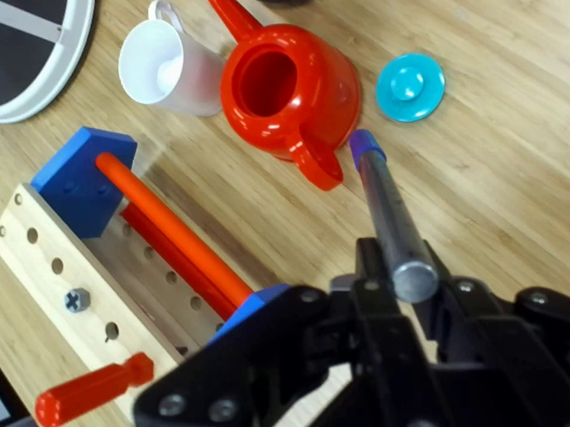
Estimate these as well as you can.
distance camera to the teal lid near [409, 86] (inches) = 13.8
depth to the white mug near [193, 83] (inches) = 15.2
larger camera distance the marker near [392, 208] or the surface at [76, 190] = surface at [76, 190]
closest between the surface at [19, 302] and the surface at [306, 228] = surface at [306, 228]
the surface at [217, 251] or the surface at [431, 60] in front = surface at [431, 60]
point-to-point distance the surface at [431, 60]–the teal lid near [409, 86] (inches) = 1.1
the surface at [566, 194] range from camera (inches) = 12.5
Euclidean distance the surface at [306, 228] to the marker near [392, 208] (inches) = 9.7
